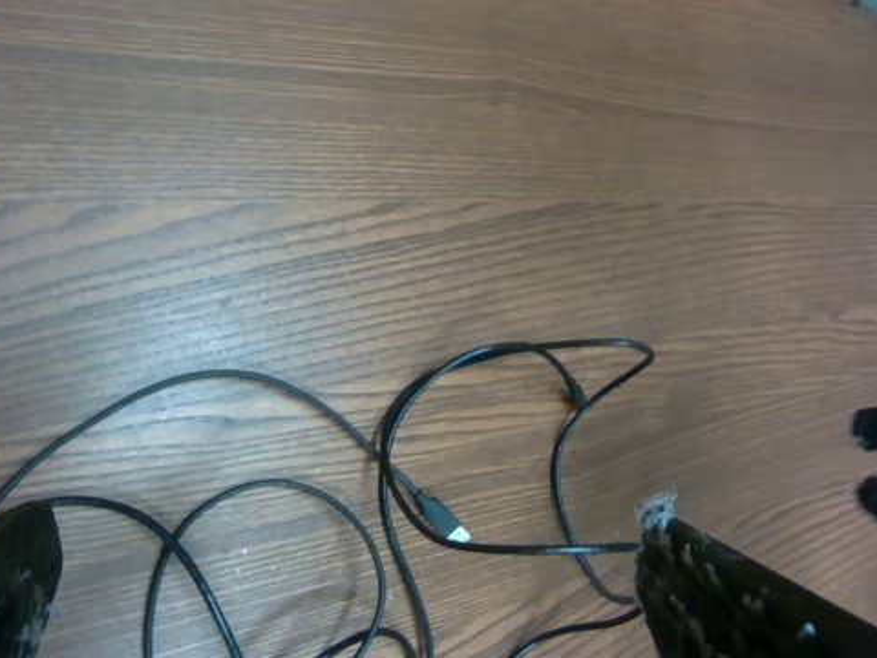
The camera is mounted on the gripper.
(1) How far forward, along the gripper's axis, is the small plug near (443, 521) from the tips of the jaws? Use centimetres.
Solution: Looks like 21.7 centimeters.
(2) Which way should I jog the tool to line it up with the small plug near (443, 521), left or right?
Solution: Right, I think.
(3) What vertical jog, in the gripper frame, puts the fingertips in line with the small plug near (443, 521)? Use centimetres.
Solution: Move the gripper 20.6 centimeters down.
